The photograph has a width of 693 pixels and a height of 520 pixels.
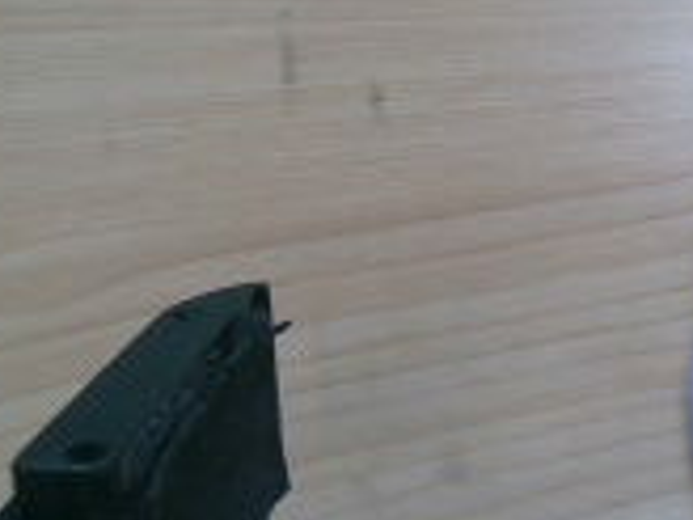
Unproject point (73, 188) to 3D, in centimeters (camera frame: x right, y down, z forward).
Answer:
(-5.9, -1.6, 21.6)

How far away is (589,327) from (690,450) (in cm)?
3.3

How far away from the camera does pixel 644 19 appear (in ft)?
0.806

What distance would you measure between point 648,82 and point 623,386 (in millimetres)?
94

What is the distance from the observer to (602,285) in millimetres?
189

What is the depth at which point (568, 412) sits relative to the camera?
0.171 m

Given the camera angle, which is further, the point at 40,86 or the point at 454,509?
the point at 40,86

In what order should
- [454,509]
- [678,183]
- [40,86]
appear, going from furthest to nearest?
1. [40,86]
2. [678,183]
3. [454,509]

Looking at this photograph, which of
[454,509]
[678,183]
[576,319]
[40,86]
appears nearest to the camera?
[454,509]

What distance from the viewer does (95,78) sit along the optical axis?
0.239 metres

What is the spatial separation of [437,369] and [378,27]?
0.355 feet

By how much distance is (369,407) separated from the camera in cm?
17.5

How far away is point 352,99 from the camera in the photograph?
23.0cm

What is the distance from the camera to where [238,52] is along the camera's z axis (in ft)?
0.798

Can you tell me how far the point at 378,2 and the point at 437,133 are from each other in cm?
5.4

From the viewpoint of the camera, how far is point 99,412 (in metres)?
0.076

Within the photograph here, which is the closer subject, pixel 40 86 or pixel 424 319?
pixel 424 319

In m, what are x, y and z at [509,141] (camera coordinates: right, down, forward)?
(0.039, -0.028, 0.218)

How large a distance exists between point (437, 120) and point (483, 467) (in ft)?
0.305

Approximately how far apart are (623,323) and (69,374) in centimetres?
10.9

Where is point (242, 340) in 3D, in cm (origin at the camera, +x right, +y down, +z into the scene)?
(-1.0, 0.8, 9.1)

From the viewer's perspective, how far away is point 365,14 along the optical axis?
9.90 inches
